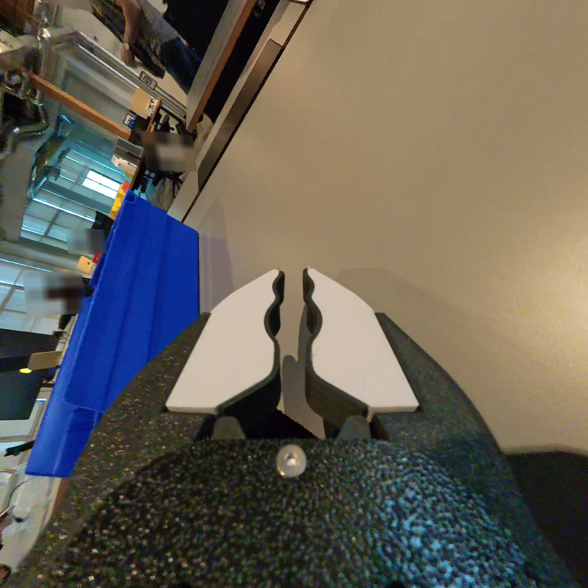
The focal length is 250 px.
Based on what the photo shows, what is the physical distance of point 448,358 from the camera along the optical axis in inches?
3.88

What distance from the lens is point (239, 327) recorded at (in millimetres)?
90

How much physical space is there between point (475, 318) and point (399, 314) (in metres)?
0.03

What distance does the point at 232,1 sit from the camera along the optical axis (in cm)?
141.9

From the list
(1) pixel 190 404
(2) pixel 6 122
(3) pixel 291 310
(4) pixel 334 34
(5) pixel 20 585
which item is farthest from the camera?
(2) pixel 6 122

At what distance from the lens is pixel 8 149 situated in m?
4.86

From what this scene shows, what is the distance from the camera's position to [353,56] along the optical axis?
8.17 inches

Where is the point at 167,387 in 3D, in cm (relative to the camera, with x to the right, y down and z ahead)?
(-3.5, 2.6, 6.8)

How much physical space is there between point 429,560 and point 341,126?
23.2 centimetres

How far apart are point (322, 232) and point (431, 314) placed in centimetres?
9.5

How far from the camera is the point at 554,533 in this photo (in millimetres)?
68

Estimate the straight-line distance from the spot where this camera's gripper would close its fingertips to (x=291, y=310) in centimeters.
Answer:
3.9

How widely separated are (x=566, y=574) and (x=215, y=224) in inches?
14.75

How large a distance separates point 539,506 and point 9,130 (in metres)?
7.98

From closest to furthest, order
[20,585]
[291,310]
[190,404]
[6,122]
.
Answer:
1. [20,585]
2. [190,404]
3. [291,310]
4. [6,122]

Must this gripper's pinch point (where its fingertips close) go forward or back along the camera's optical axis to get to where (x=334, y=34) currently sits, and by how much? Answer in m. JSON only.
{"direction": "forward", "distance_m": 0.099}

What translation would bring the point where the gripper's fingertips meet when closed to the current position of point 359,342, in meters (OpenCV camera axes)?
(0.022, 0.026, -0.060)

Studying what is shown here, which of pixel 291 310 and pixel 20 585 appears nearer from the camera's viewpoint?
pixel 20 585

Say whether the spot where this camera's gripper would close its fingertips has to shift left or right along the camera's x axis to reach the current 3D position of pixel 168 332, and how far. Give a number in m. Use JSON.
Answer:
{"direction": "left", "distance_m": 0.127}

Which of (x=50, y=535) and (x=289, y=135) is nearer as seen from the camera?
(x=50, y=535)

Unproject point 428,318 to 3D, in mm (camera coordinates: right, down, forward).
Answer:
(59, 11, 108)

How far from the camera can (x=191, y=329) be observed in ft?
0.29

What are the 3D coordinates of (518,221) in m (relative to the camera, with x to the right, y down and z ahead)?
(0.086, -0.028, 0.094)

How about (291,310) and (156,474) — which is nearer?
(156,474)

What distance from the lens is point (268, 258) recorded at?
219mm

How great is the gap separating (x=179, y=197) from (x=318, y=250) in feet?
1.78

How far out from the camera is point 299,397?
0.489 ft
